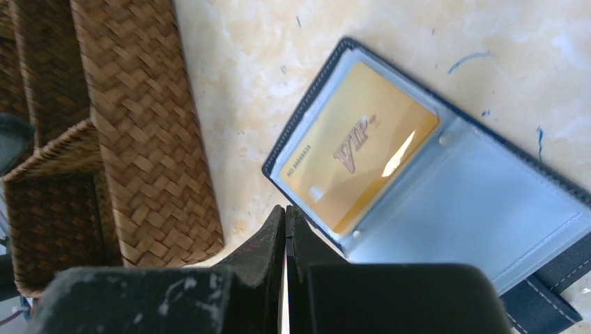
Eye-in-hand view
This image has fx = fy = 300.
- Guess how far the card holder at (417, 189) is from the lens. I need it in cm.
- roughly 15.3 cm
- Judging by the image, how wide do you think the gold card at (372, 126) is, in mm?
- roughly 57 mm
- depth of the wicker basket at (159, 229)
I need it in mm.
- roughly 195 mm
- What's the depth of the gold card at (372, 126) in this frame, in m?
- roughly 0.162 m
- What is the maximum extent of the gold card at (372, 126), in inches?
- roughly 3.3 in
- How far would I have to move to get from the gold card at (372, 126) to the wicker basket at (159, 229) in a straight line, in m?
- roughly 0.148 m
